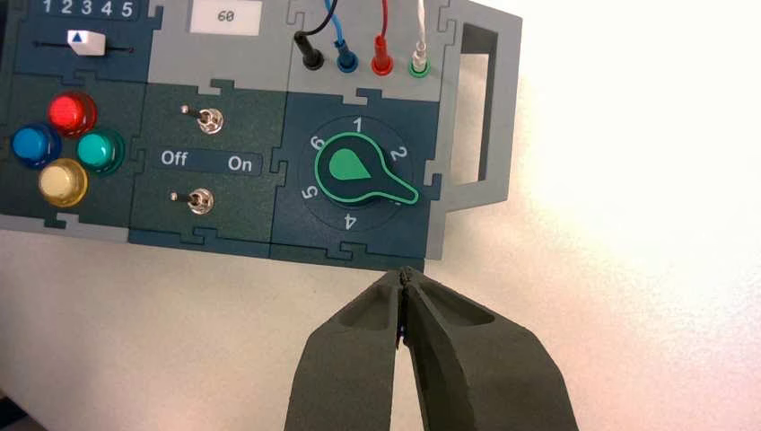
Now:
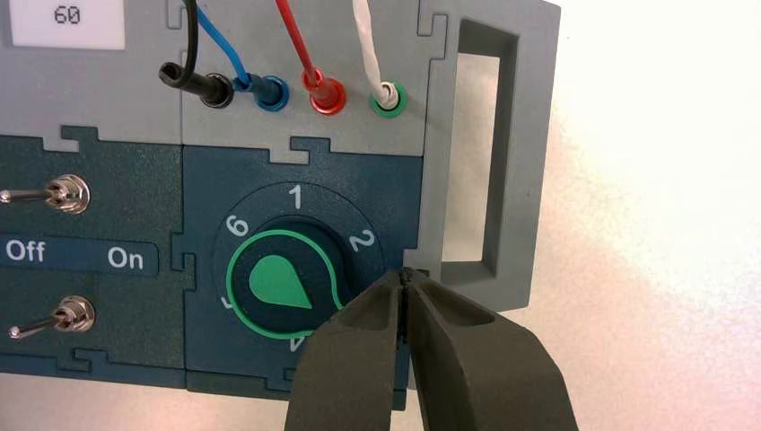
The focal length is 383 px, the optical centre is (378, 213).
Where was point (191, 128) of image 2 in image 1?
[294, 82]
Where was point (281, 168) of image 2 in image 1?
[349, 107]
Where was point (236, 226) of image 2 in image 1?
[317, 143]
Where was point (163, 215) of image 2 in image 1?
[269, 136]
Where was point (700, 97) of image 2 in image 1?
[631, 97]
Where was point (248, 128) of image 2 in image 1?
[330, 83]
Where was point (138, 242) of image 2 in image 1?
[250, 153]
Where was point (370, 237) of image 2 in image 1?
[404, 151]
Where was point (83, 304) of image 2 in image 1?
[207, 194]
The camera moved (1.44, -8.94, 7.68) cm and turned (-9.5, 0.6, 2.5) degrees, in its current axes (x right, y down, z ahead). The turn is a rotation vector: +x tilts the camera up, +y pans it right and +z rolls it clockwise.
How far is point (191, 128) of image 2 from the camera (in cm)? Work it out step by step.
Match in image 1: (294, 82)
Lens distortion: small
Without the rotation = (294, 82) rotated by (9.5, -0.6, -2.5) degrees = (276, 10)
Shift in y = 10 - 128 = -118 px
Pixels from centre = 10 - 213 = -203 px
Depth = (focal length * move down - pixels from centre * move ahead) / shift = (383 * (-8.94) - (-203) * 7.68) / (-118) = (-3424.02 - (-1559.04)) / (-118) = -1864.98 / (-118) = 15.8 cm
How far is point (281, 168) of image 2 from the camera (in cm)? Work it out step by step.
Match in image 1: (349, 107)
Lens distortion: small
Without the rotation = (349, 107) rotated by (9.5, -0.6, -2.5) degrees = (337, 36)
Shift in y = 36 - 168 = -132 px
Pixels from centre = 36 - 213 = -177 px
Depth = (focal length * move down - pixels from centre * move ahead) / shift = (383 * (-8.94) - (-177) * 7.68) / (-132) = (-3424.02 - (-1359.36)) / (-132) = -2064.66 / (-132) = 15.6 cm
